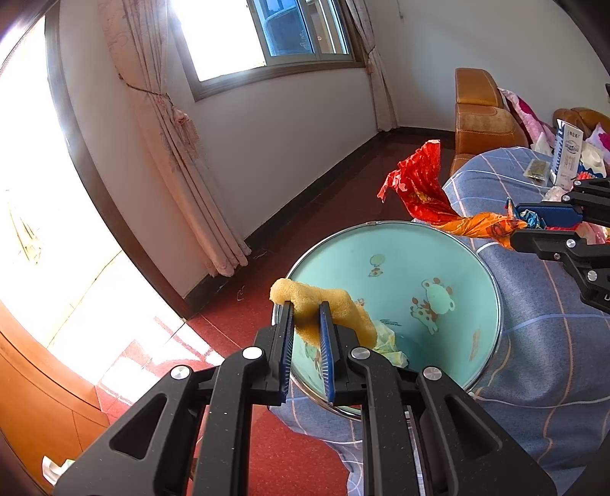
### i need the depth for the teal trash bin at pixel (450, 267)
~244 mm.

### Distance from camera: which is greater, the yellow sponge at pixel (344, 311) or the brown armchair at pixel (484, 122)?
The brown armchair.

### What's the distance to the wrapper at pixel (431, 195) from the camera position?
~141 mm.

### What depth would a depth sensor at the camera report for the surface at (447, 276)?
~252 mm.

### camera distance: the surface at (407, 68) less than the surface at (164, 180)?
No.

